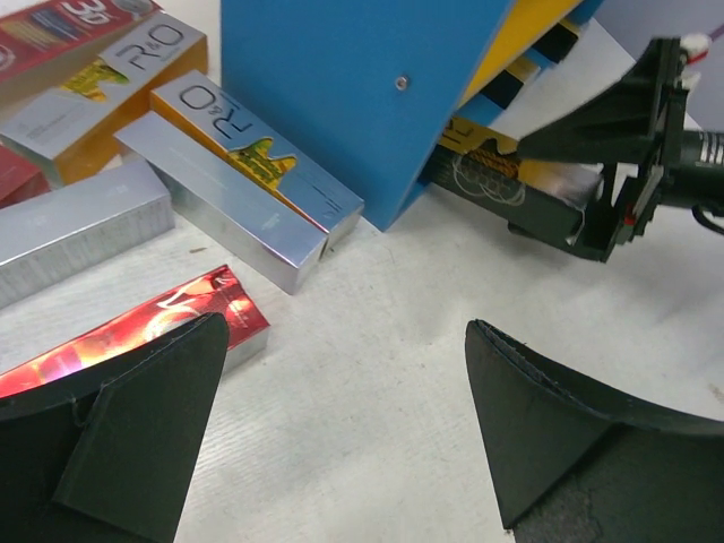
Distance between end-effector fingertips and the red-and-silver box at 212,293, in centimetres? 16.1 centimetres
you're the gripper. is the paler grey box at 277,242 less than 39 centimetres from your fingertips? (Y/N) Y
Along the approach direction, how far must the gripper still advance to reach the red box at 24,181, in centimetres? 14.5 centimetres
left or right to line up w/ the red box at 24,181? Left
